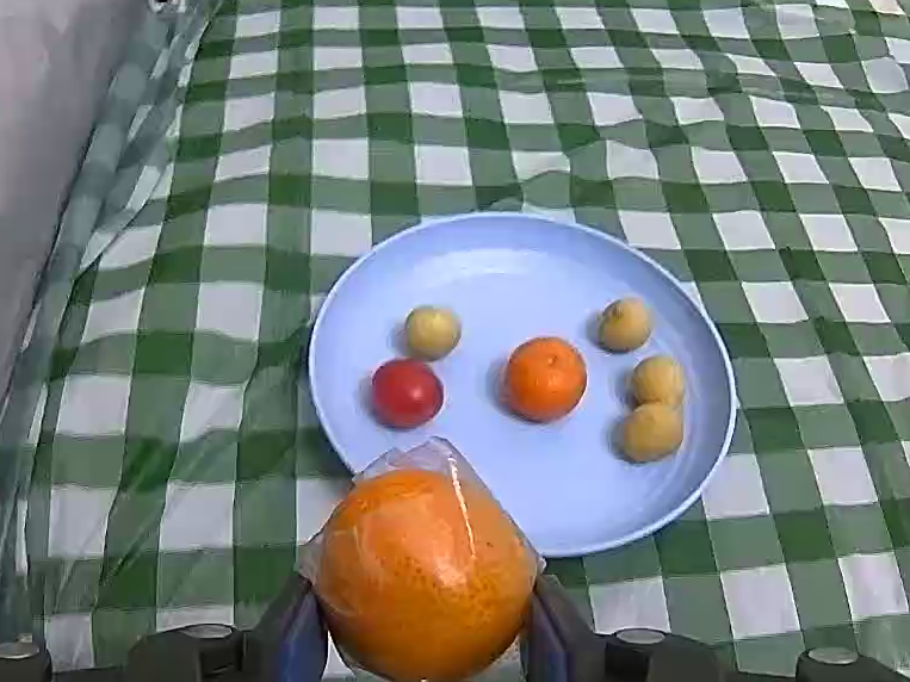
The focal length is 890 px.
the plastic-wrapped orange seen at (422, 576) how wide
(1) 3.2 cm
(2) 1.6 cm

(1) 3.2 cm

checking depth order, the red tomato seen at (408, 394) or the plastic-wrapped orange seen at (422, 576) nearer the camera?
(1) the red tomato
(2) the plastic-wrapped orange

(2) the plastic-wrapped orange

If you stretched a string from the red tomato seen at (408, 394) straight to the plastic-wrapped orange seen at (422, 576), how long would it be?
(1) 11.9 cm
(2) 25.5 cm

(2) 25.5 cm

